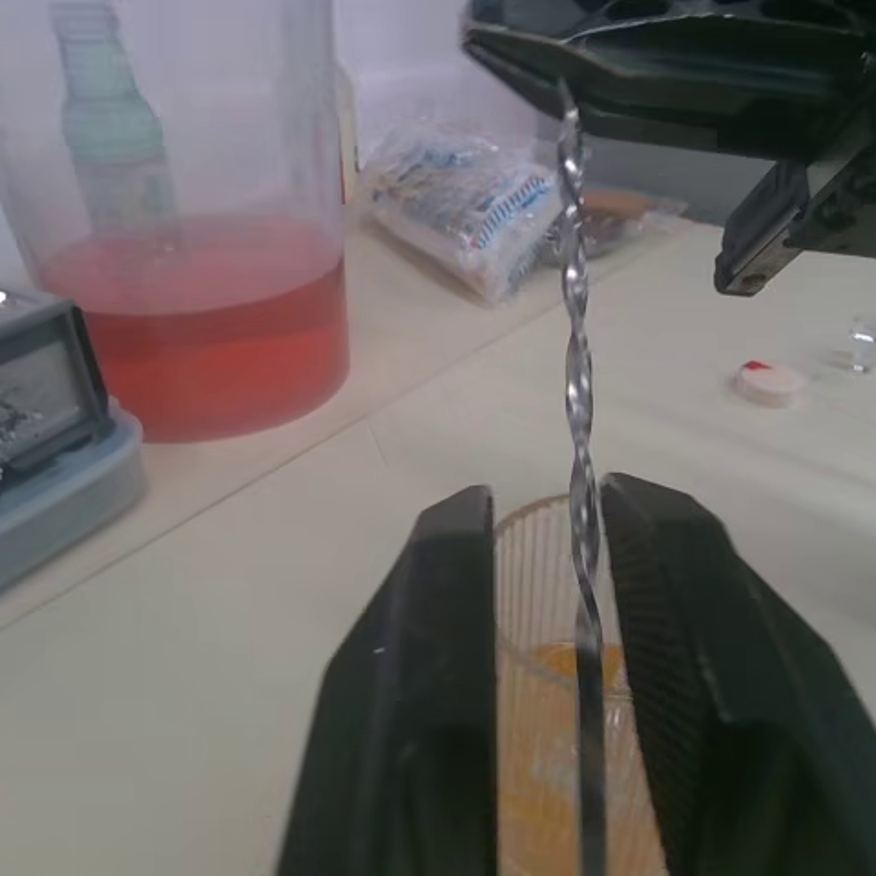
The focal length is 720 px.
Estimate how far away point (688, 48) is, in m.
0.113
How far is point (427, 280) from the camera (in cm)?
56.1
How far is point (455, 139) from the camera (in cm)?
60.8
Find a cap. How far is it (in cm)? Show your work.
Location: (767, 382)
Opposite edges: (735, 371), (796, 395)
Apparent size = √((796 - 735)² + (395 - 371)²) = 66 px
Physical size ≈ 3.7 cm
Depth = focal length × physical size / apparent size = 720 × 3.7 / 66 = 40.4 cm
